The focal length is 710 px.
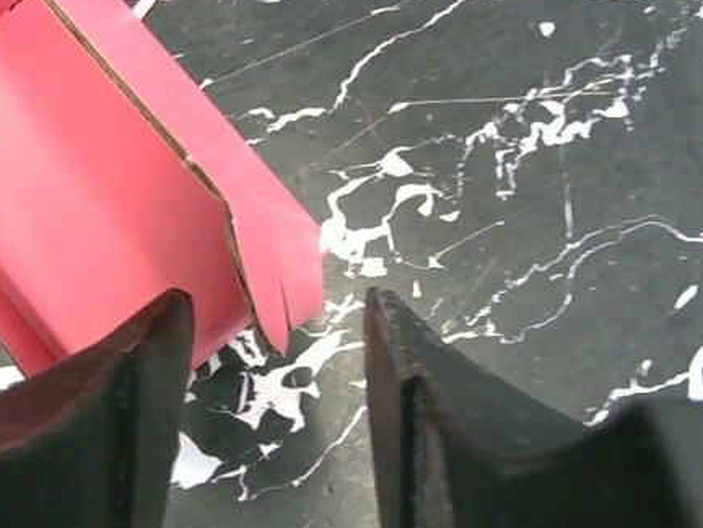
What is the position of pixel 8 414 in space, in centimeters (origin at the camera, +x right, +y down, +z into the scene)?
(-3.9, 1.7, 7.9)

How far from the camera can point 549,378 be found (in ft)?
0.76

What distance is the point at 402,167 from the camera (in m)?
0.23

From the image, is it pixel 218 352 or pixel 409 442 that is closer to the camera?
pixel 409 442

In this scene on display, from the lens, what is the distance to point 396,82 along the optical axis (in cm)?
23.1

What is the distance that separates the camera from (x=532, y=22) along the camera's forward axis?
0.24 metres

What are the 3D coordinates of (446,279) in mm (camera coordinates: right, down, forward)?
(30, 5, 229)

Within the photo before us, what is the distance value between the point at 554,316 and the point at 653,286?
1.46 inches

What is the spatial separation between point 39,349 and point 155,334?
0.335 feet

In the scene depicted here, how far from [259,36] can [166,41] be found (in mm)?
30

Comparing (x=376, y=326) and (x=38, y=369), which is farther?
(x=38, y=369)

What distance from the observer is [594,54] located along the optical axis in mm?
245

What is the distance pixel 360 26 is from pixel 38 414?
184mm

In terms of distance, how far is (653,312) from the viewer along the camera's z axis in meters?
0.24

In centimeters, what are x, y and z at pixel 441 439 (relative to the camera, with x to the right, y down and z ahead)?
(0.8, 1.6, 6.8)

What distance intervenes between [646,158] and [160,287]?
0.551ft

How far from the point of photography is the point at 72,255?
19.8cm

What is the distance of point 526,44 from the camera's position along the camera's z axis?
0.790 ft

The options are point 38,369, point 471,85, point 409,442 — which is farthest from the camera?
point 471,85

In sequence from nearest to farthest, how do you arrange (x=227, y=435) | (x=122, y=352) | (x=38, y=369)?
(x=122, y=352) → (x=38, y=369) → (x=227, y=435)

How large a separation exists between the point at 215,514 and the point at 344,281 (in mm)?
79

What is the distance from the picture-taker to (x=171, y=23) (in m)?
0.22

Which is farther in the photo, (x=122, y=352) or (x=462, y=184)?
(x=462, y=184)
